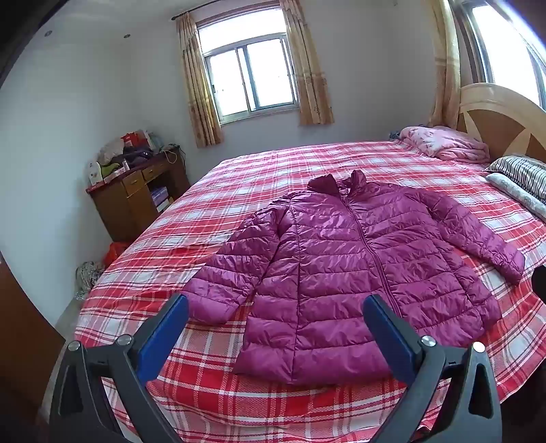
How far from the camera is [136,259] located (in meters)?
0.526

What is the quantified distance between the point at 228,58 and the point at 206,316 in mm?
2635

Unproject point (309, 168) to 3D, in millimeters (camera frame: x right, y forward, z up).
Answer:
(158, 946, 310)

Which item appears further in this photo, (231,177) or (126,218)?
(126,218)

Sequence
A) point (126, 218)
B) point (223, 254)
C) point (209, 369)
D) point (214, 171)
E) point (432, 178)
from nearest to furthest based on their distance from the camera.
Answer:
point (209, 369) < point (223, 254) < point (432, 178) < point (214, 171) < point (126, 218)

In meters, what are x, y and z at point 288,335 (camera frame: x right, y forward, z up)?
(0.019, 0.277, -0.146)

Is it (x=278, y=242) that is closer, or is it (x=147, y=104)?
(x=278, y=242)

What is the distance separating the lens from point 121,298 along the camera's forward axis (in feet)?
1.270

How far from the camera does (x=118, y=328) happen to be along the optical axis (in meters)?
0.311

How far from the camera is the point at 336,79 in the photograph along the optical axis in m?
1.717

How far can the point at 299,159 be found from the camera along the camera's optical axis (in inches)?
44.12

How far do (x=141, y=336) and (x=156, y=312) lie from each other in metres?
0.346

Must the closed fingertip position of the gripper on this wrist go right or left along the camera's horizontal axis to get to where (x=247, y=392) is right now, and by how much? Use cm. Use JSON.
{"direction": "left", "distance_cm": 3.7}

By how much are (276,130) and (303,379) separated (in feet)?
7.684

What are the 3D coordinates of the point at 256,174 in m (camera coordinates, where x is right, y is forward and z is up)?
(-0.095, 1.020, 0.297)

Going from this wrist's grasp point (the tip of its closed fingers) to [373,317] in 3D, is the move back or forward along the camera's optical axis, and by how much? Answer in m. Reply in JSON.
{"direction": "back", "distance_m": 0.035}

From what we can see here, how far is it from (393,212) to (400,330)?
1.511 ft

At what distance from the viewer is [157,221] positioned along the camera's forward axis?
29.53 inches

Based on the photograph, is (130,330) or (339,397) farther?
(130,330)

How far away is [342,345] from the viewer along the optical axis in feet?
0.797

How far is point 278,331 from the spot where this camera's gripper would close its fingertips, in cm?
18.6

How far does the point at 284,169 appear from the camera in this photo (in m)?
0.999

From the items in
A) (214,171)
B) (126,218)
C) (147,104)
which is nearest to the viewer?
(214,171)

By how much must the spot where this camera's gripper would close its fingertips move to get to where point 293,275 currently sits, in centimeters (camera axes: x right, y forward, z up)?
(3.3, 23.8, -3.8)

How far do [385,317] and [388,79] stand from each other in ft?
8.521

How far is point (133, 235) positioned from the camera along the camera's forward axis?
1.660m

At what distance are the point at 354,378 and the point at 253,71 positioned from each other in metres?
2.625
